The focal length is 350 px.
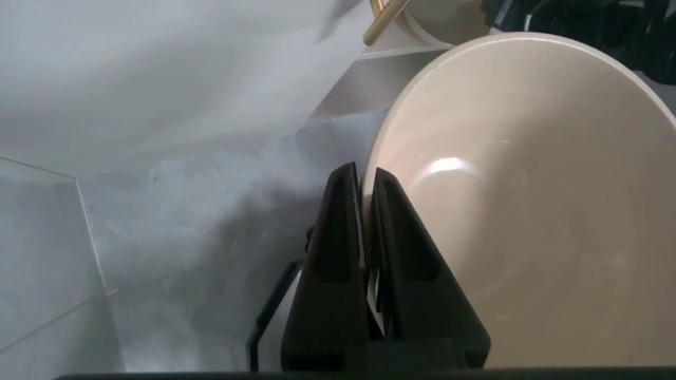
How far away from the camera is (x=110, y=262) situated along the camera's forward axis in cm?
65.3

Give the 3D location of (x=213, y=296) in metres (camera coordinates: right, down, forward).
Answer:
(-0.259, 0.211, 0.726)

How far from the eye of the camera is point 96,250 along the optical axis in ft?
2.113

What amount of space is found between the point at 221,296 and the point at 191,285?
6.4 centimetres

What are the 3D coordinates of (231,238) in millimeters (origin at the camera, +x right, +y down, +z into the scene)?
(-225, 90, 740)

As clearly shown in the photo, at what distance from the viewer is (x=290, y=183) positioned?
2.597 ft

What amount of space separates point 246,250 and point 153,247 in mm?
181

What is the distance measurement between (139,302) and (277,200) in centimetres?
33.8

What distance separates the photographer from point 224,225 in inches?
28.86

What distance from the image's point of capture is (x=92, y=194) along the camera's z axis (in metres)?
0.641

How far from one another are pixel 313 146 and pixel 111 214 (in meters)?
0.433

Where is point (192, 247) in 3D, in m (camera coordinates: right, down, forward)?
(-0.296, 0.106, 0.709)

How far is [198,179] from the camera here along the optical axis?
2.343 ft

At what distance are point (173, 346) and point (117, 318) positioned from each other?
12.1 cm

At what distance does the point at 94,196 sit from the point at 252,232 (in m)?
0.304

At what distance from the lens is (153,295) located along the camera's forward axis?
2.243ft

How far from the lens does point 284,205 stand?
785mm

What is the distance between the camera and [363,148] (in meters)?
0.867

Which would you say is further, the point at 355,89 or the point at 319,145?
the point at 319,145
